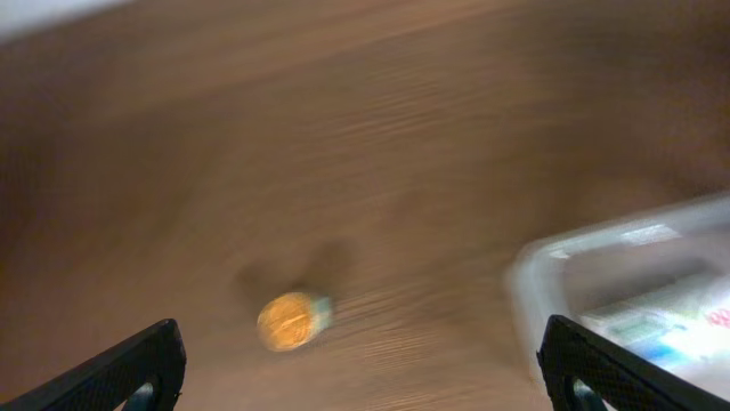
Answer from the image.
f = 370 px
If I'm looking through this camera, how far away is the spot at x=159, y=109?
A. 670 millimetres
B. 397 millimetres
B
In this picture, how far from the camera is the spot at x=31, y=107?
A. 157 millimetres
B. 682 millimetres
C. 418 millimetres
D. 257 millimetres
C
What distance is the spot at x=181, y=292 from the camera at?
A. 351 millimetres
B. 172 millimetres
A
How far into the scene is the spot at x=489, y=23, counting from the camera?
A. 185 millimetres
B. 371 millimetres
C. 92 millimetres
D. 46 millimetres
B
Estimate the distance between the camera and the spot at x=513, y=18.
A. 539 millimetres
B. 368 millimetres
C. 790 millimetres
B
